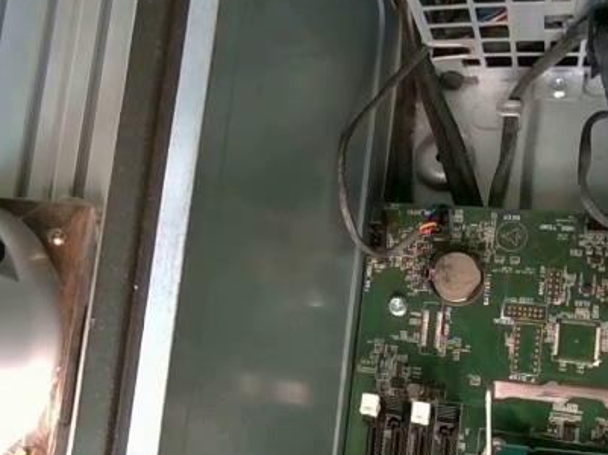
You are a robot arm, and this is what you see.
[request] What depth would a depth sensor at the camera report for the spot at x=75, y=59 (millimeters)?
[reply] 355 mm, roughly.
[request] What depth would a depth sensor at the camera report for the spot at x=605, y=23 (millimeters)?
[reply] 179 mm, roughly.
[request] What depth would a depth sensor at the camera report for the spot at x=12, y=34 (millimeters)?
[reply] 369 mm, roughly.
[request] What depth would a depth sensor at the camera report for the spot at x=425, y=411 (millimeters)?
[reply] 218 mm, roughly.
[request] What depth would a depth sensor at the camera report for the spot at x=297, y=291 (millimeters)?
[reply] 198 mm, roughly.
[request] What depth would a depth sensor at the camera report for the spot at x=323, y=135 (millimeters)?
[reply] 209 mm, roughly.
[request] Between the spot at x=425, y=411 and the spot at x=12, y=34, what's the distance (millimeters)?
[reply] Around 316 mm, point to point.
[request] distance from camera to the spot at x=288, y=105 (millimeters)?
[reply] Close to 181 mm.
